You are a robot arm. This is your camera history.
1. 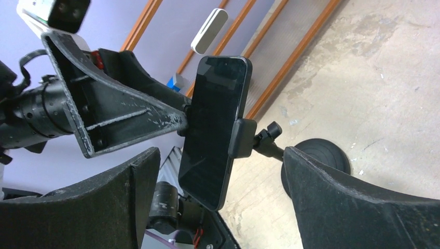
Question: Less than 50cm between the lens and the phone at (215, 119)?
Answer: yes

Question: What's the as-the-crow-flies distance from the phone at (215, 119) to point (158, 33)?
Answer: about 46.9cm

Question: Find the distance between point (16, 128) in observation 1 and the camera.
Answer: about 22.0cm

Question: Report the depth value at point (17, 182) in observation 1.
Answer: about 60.4cm

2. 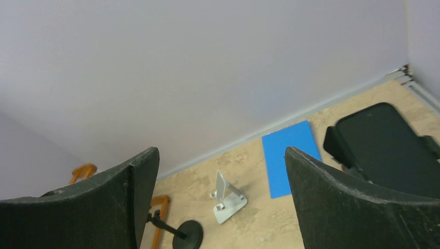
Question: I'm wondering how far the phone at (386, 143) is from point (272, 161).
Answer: about 45.7cm

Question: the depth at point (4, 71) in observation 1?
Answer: about 20.5cm

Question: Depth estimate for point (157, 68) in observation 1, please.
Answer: about 61.9cm

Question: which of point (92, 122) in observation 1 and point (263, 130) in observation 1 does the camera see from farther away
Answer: point (263, 130) in observation 1

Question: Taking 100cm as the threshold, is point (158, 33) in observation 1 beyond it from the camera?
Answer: no

